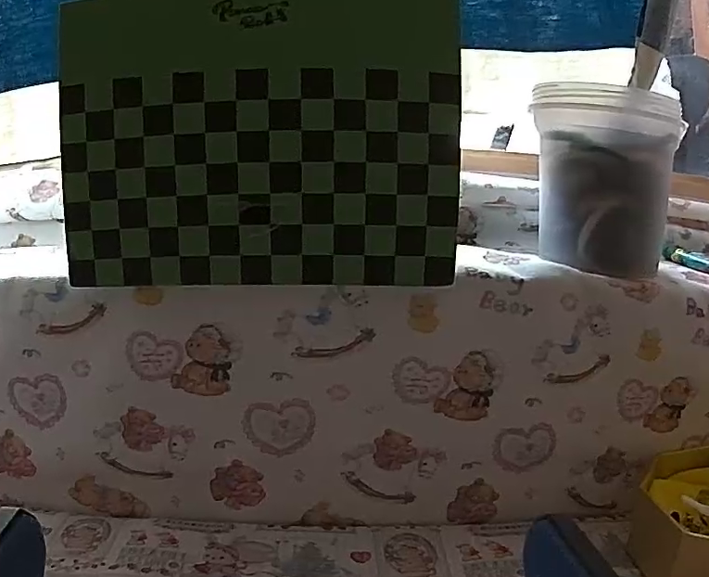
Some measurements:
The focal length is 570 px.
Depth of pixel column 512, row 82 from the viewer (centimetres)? It's about 32.9 centimetres away.
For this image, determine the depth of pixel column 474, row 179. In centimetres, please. It's about 36.8 centimetres away.
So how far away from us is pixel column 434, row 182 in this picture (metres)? Roughly 0.233 metres from the viewpoint.
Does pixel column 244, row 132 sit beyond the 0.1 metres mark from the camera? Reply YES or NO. YES
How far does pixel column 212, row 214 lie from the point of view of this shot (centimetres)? Pixel column 212, row 214 sits about 22.9 centimetres away.
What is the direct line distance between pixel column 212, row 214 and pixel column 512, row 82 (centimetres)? Roughly 21.1 centimetres in a straight line.
